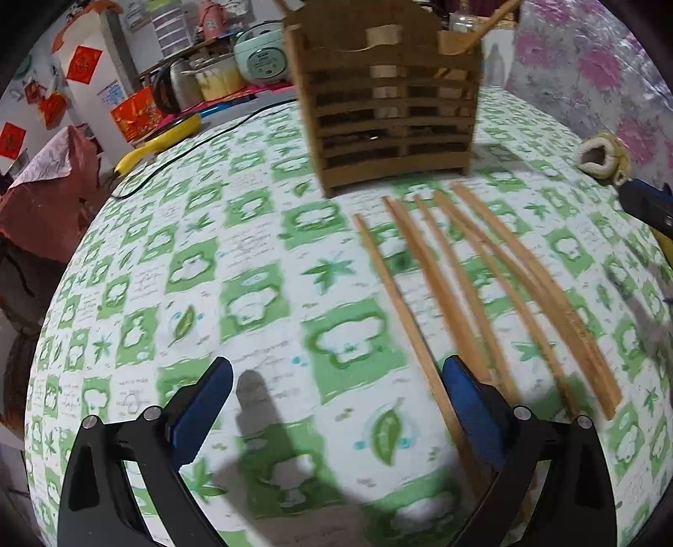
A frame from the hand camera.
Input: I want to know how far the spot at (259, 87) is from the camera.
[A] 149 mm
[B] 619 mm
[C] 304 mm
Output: B
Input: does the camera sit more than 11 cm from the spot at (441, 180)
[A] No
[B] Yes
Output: B
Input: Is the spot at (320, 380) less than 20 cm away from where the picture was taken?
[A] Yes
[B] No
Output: A
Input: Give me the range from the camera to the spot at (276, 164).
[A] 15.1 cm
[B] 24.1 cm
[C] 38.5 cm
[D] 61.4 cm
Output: B
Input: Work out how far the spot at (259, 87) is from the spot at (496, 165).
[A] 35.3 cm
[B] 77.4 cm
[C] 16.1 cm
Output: B
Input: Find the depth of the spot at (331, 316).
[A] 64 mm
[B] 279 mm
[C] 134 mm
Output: C
